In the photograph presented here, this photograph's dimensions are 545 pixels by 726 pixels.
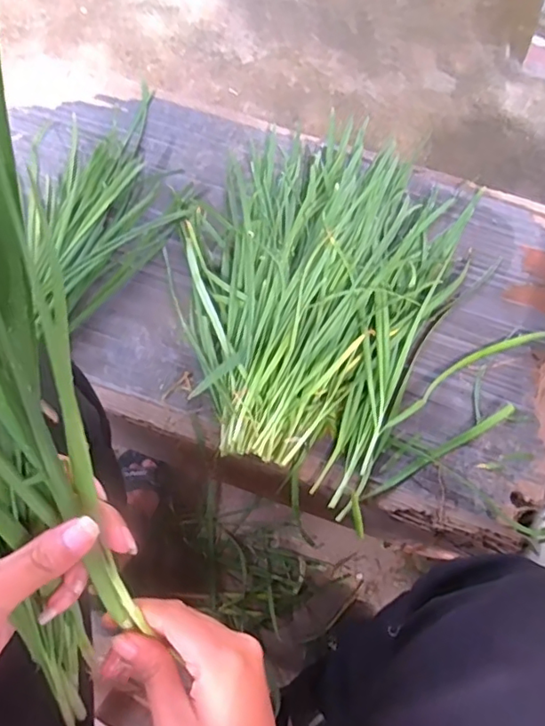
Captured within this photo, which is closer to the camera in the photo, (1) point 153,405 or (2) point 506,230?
(1) point 153,405

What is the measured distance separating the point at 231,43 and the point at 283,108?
218 mm

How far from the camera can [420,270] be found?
0.603 m

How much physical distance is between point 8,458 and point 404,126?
1.096 m

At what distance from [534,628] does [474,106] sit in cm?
112.1

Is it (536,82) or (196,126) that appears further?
(536,82)

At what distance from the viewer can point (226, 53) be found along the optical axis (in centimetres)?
117.9

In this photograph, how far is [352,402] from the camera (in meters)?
0.526

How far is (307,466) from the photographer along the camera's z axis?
1.687ft

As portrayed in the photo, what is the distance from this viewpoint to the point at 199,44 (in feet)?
3.883

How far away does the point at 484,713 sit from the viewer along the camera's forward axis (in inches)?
10.97

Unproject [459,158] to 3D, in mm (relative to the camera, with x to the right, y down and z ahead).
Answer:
(363, -397, 1090)

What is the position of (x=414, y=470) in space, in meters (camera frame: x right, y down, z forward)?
(0.133, 0.101, 0.517)

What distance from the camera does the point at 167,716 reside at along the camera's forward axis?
235 millimetres

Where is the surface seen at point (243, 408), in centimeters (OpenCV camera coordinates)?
(-2.5, 3.8, 46.7)

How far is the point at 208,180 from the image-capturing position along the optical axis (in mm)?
652

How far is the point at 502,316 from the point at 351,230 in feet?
0.617

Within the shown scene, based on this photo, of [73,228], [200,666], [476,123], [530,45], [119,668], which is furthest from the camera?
[530,45]

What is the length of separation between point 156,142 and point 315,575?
1.935ft

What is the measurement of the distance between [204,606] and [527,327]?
50.9 centimetres

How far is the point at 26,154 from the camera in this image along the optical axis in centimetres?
65.7

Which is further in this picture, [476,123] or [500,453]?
[476,123]

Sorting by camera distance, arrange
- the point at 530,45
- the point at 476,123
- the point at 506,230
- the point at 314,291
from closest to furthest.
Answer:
the point at 314,291
the point at 506,230
the point at 476,123
the point at 530,45
